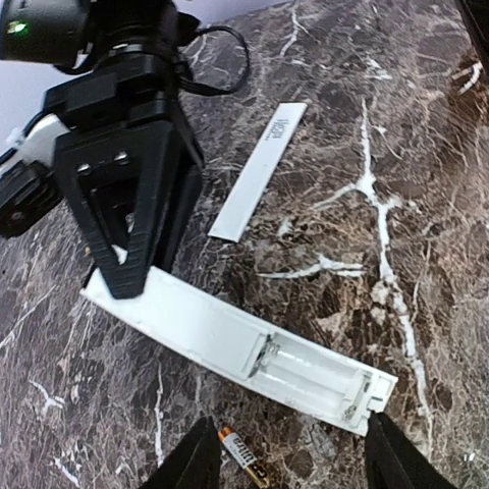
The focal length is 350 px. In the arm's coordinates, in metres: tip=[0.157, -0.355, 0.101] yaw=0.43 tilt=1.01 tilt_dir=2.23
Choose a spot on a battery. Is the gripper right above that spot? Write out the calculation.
Battery: at (249, 463)
Spot straight below the gripper: (332, 432)
Error right in the picture ≈ -0.059 m
Error up in the picture ≈ -0.017 m
Picture right, in the arm's axes = (cos(yaw), sin(yaw)) = (cos(0.43), sin(0.43)) = (0.909, 0.417)
Picture up, in the arm's axes = (-sin(yaw), cos(yaw)) = (-0.417, 0.909)
Move = error right * picture right + error up * picture up = -0.059 * (0.909, 0.417) + (-0.017) * (-0.417, 0.909) = (-0.047, -0.040) m
Goal = tip + move = (0.157, -0.355) + (-0.047, -0.040) = (0.110, -0.395) m
Length of the move = sqrt((-0.047)^2 + (-0.040)^2) = 0.062 m
Lined up (within 0.02 m)? 0.062 >= 0.02, so no
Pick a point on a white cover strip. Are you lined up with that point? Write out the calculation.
White cover strip: at (239, 206)
Spot straight below the gripper: (332, 432)
Error right in the picture ≈ -0.072 m
Error up in the picture ≈ 0.166 m
Picture right, in the arm's axes = (cos(yaw), sin(yaw)) = (cos(0.43), sin(0.43)) = (0.909, 0.417)
Picture up, in the arm's axes = (-sin(yaw), cos(yaw)) = (-0.417, 0.909)
Move = error right * picture right + error up * picture up = -0.072 * (0.909, 0.417) + 0.166 * (-0.417, 0.909) = (-0.135, 0.121) m
Goal = tip + move = (0.157, -0.355) + (-0.135, 0.121) = (0.022, -0.234) m
Length of the move = sqrt((-0.135)^2 + 0.121^2) = 0.181 m
Lined up (within 0.02 m)? 0.181 >= 0.02, so no
